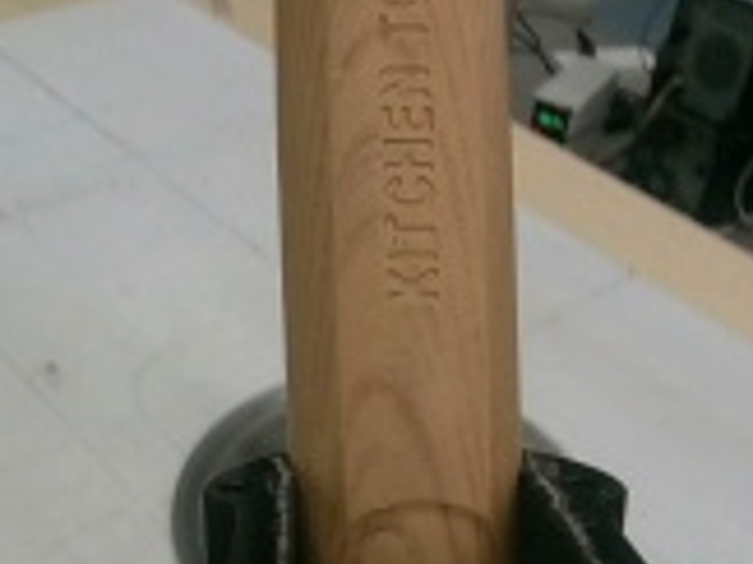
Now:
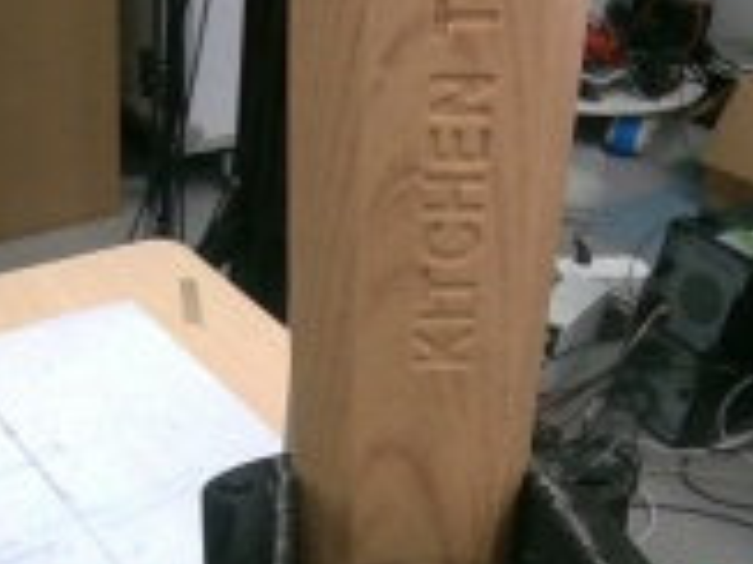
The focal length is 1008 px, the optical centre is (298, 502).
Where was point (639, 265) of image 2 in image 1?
[645, 55]
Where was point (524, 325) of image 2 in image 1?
moved
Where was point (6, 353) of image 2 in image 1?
[36, 31]
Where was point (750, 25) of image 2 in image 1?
out of view
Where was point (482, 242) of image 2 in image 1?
moved
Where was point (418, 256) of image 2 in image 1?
moved
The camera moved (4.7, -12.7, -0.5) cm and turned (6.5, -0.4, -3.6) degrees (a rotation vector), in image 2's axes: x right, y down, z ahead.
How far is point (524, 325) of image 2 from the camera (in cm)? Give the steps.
Same point in image 1: it moved, so can't triangulate
Estimated depth: about 9.1 cm
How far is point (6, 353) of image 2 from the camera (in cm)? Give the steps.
Same point in image 1: (36, 31)
Lens distortion: small
Corrected for the turn = (36, 31) rotated by (-6.5, 0.4, 3.6) degrees = (80, 150)
Shift in y = 150 - 353 = -203 px
Pixels from centre = 150 - 502 = -352 px
Depth = (focal length * move down - pixels from centre * move ahead) / shift = (1008 * (-12.7) - (-352) * (-0.5)) / (-203) = (-12801.6 - 176) / (-203) = -12977.6 / (-203) = 63.9 cm
